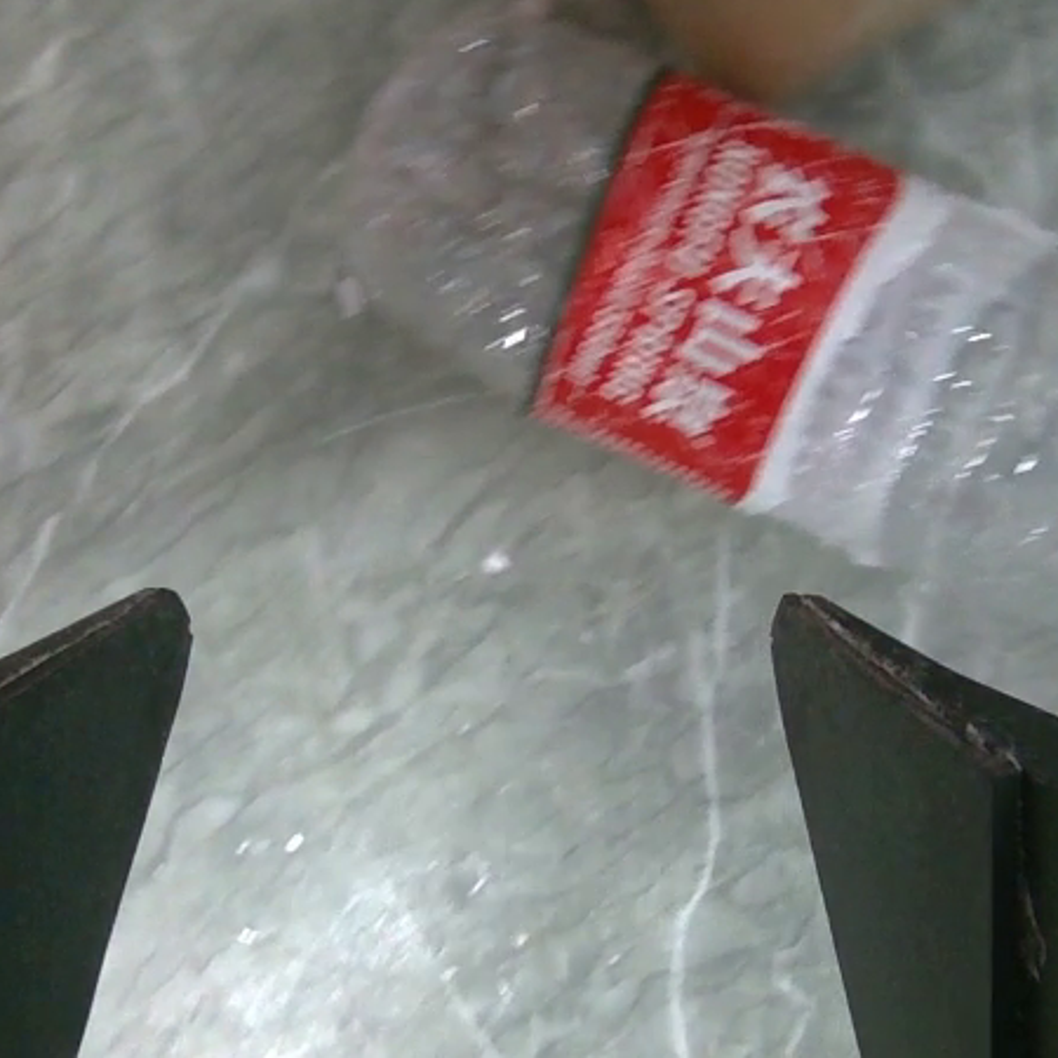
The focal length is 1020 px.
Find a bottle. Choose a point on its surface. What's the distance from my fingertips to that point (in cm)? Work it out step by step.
Where the fingertips would meet: pixel (479, 617), depth ≈ 14.9 cm
Bottle: pixel (809, 330), depth ≈ 18.0 cm
Forward = object depth - fingertip depth = 18.0 - 14.9 = 3.1 cm
Right of the fingertips ≈ 5.7 cm
Down from the fingertips ≈ -4.7 cm
Straight-line distance = sqrt(forward^2 + right^2 + down^2) = sqrt(3.1^2 + 5.7^2 + (-4.7)^2) = 8.0 cm
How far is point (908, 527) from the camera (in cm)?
19.8
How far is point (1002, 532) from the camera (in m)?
0.193
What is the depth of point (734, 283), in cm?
17.8
